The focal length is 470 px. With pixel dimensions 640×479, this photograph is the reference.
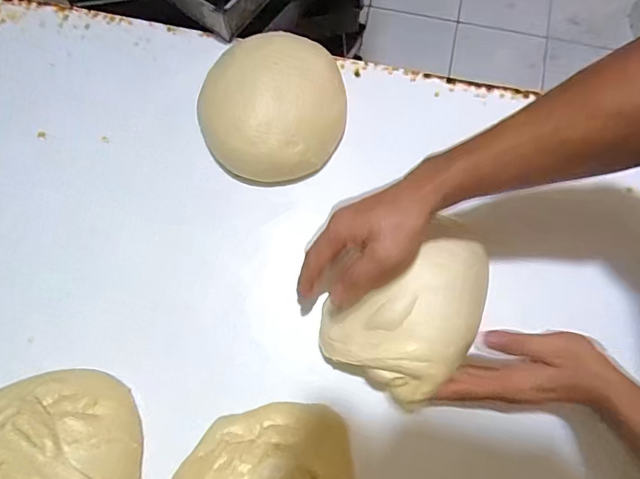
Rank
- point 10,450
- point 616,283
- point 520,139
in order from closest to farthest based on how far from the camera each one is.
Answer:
point 520,139, point 10,450, point 616,283

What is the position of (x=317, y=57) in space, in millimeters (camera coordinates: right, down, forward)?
(-3, -221, 574)

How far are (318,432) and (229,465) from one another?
3.70 inches

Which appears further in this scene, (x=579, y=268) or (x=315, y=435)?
(x=579, y=268)

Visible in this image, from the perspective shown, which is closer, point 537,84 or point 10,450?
point 10,450

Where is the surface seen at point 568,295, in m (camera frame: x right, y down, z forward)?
(0.289, 0.065, 0.552)

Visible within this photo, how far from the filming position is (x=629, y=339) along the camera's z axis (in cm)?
53.7

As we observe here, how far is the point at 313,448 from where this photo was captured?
479 mm

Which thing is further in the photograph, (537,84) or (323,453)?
(537,84)

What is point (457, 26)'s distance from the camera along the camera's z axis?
157.2cm

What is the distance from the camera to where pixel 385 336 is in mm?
458

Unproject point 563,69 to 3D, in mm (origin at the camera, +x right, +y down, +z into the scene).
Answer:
(824, -575, 1605)

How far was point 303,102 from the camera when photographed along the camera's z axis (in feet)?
1.781

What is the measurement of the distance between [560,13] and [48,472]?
5.873 feet

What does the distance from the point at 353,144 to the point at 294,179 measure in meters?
0.127

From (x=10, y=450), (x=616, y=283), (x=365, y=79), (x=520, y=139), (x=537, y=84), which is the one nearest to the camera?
(x=520, y=139)

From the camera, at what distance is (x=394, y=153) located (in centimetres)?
65.4

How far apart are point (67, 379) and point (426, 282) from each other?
38.4cm

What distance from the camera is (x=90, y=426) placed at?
469 mm

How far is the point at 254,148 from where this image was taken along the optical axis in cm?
53.0

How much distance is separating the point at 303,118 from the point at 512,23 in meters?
1.331

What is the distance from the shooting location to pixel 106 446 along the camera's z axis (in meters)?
0.466

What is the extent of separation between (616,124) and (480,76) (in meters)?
1.479
